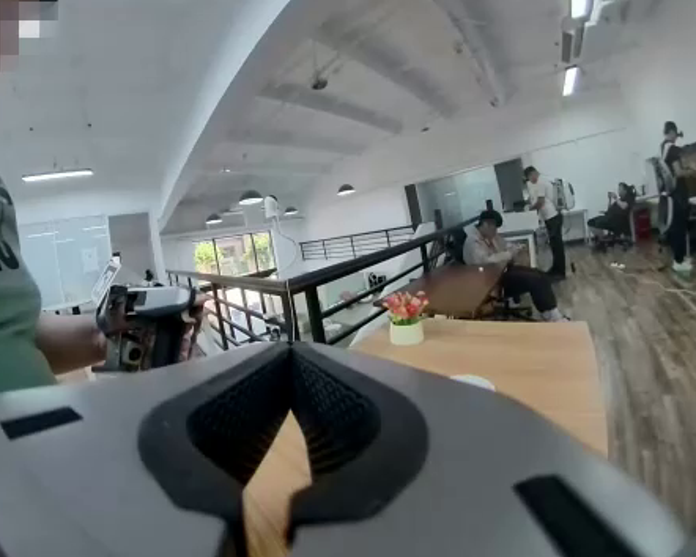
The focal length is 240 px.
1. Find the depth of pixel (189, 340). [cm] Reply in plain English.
Along the camera's viewing axis, pixel (189, 340) is 28 centimetres out.
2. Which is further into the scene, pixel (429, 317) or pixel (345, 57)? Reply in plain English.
Given pixel (429, 317) and pixel (345, 57), the farther one from the lens is pixel (345, 57).
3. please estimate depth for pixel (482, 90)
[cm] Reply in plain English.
The scene depth at pixel (482, 90) is 385 centimetres.
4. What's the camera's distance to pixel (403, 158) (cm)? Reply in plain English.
The scene depth at pixel (403, 158) is 625 centimetres.
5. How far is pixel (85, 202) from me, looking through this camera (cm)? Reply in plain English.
From the viewpoint of this photo, pixel (85, 202) is 271 centimetres away.
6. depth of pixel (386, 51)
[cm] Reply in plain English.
The distance between the camera and pixel (386, 51) comes out to 248 centimetres.
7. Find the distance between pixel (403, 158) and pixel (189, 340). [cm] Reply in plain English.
distance from pixel (403, 158) to pixel (189, 340) is roughly 714 centimetres
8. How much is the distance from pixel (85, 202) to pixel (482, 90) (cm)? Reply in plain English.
The distance of pixel (85, 202) from pixel (482, 90) is about 852 centimetres.
